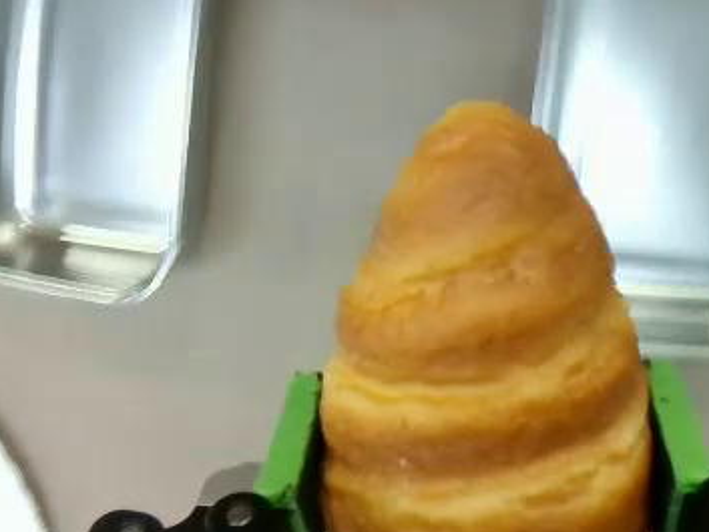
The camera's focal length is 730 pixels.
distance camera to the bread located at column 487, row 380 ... 11.6 centimetres
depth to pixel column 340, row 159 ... 32.4 centimetres
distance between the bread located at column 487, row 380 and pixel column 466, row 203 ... 2.9 centimetres
